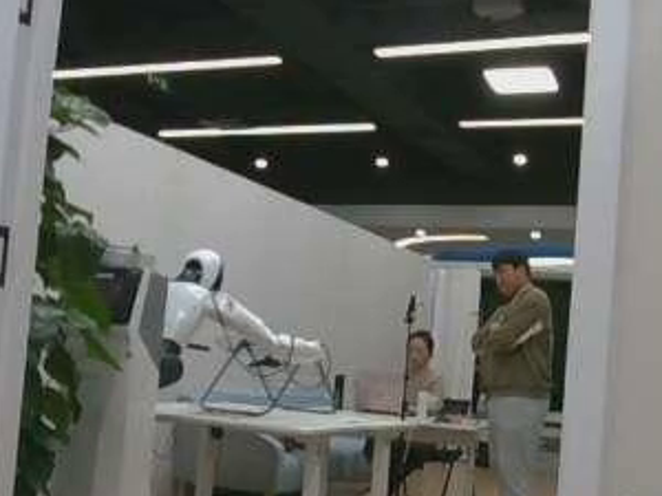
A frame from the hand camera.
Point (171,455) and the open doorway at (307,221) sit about 211 cm from each other.
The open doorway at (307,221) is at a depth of 631 cm.
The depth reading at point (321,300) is 641 cm.
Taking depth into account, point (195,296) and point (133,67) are 473 cm apart.
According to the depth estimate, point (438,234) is 674 cm from the camera.
